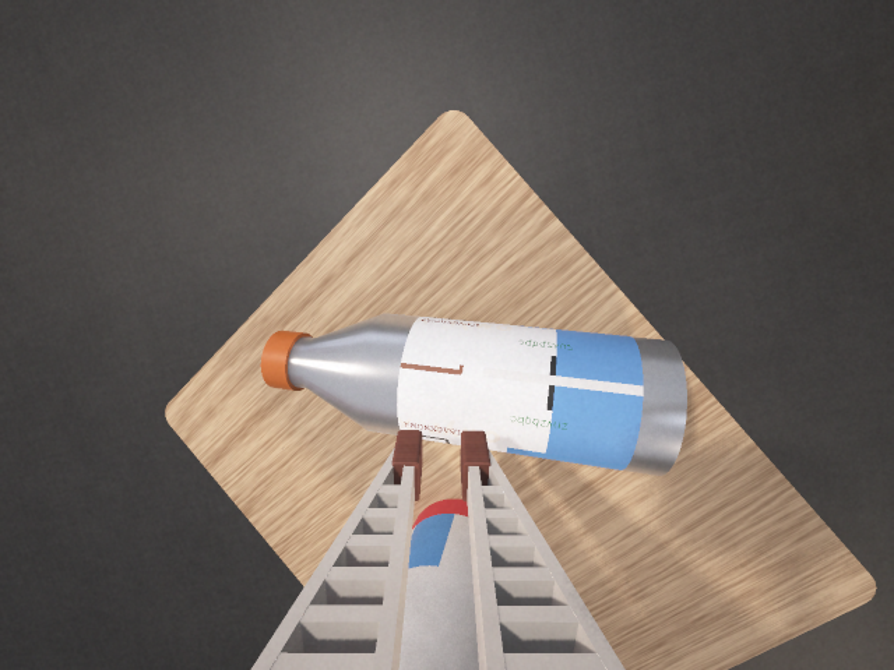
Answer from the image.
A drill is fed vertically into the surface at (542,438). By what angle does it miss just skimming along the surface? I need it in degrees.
65°
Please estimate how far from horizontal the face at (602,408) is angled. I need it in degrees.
9°
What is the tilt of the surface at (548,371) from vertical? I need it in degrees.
58°
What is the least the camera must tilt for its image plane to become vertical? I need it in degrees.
76°
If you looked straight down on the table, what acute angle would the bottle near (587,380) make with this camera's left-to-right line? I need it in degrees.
4°
